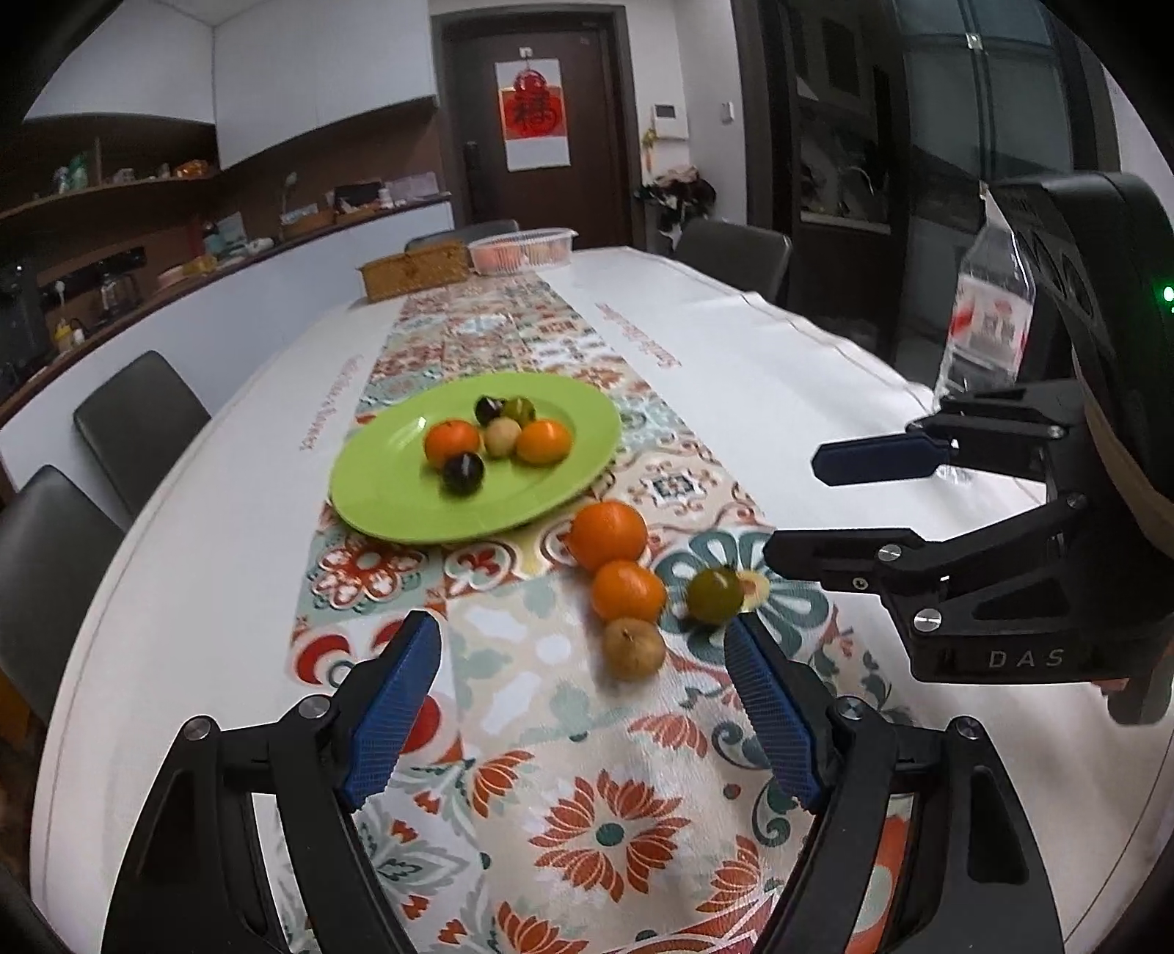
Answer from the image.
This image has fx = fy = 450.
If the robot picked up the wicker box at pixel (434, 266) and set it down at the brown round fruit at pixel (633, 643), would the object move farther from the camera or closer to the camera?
closer
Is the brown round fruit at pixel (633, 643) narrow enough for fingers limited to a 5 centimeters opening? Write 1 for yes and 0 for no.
1
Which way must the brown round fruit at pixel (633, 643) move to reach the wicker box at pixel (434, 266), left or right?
left
